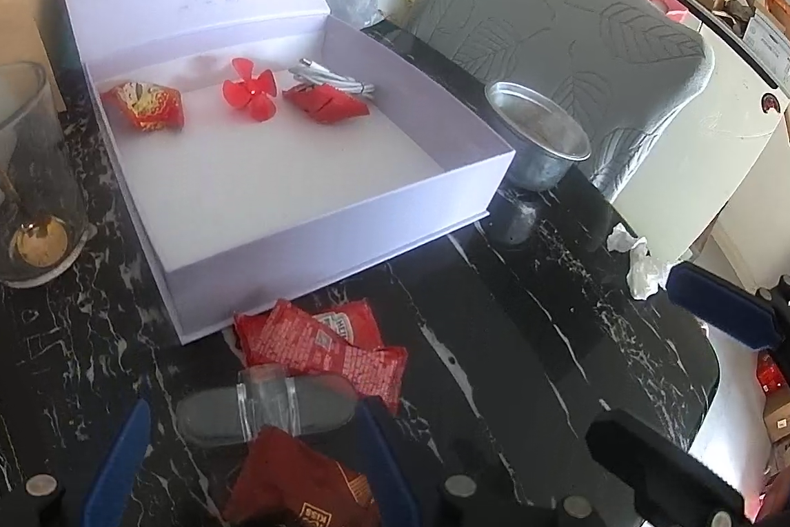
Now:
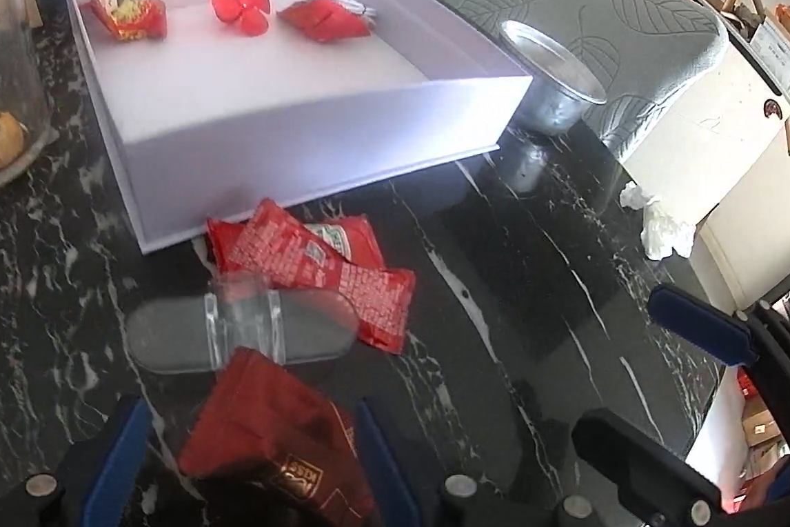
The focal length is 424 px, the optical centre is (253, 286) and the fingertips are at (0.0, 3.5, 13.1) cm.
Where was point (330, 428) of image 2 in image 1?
[336, 481]
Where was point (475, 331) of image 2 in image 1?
[461, 392]
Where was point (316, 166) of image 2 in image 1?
[323, 262]
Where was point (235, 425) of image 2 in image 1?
[263, 483]
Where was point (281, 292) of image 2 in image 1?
[296, 378]
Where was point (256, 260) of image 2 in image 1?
[276, 351]
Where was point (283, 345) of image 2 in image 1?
[299, 420]
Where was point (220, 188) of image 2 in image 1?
[243, 291]
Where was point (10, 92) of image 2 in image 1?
[45, 182]
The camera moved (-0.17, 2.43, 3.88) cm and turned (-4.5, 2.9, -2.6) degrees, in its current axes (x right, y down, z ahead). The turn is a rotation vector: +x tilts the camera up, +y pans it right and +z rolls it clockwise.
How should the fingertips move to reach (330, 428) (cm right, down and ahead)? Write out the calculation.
Same point in image 1: (336, 481)
Lens distortion: too large to triangulate
Depth by eye ≈ 12.5 cm
Right of the camera ≈ 2.4 cm
Down from the camera ≈ 4.4 cm
From the fingertips = (right, down, depth) − fingertips = (2.4, 4.4, 12.5) − (0.0, 3.5, 13.1) = (2.4, 0.9, -0.6) cm
Between the fingers? maybe
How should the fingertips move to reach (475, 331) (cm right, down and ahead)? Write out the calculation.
Same point in image 1: (461, 392)
Lens distortion: noticeable, but triangulation still works here
Without the rotation = (461, 392) rotated by (4.5, -2.9, 2.6) degrees = (428, 364)
Shift in x = 428 − 475 = -47 px
Pixels from centre = 428 − 253 = 175 px
Depth = (focal length × move right − pixels from centre × move ahead) / shift = (424 × (-0.17) − 175 × 3.88) / (-47) = (-72.08 − 679) / (-47) = -751.08 / (-47) = 16.0 cm
Right of the camera ≈ 9.4 cm
Down from the camera ≈ 1.9 cm
From the fingertips = (right, down, depth) − fingertips = (9.4, 1.9, 16.0) − (0.0, 3.5, 13.1) = (9.4, -1.6, 2.9) cm
Between the fingers? no
